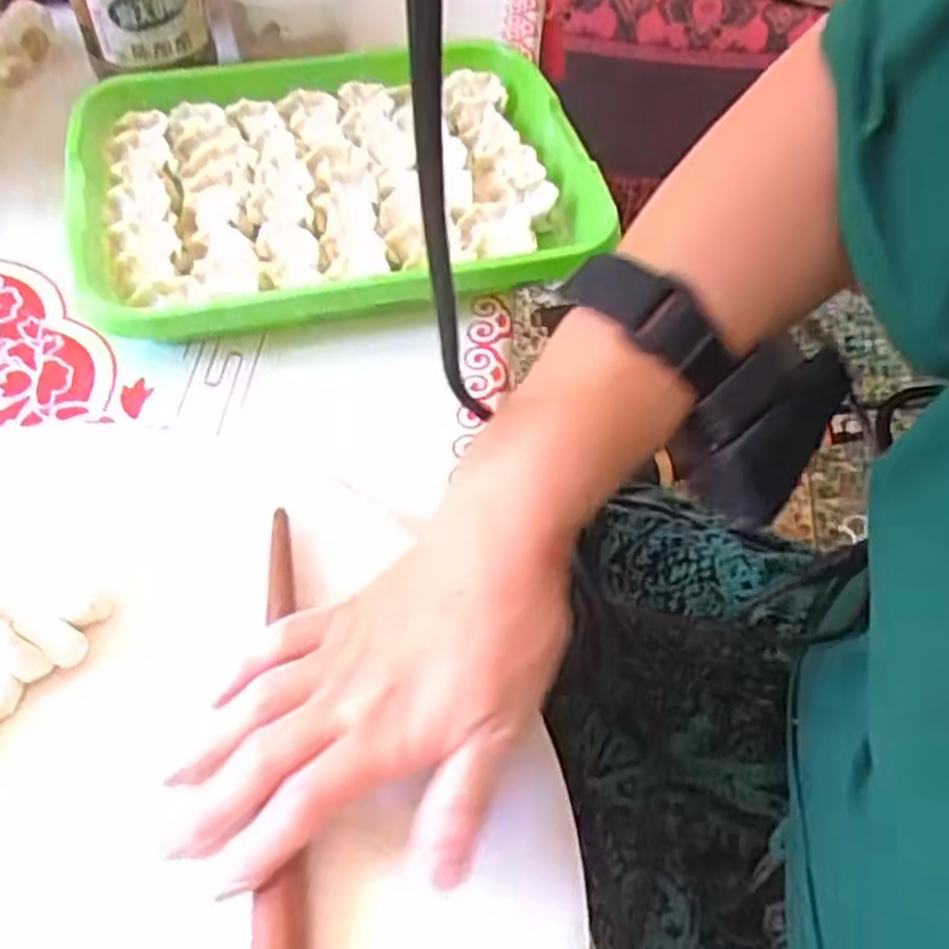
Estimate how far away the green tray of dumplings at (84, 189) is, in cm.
57.0
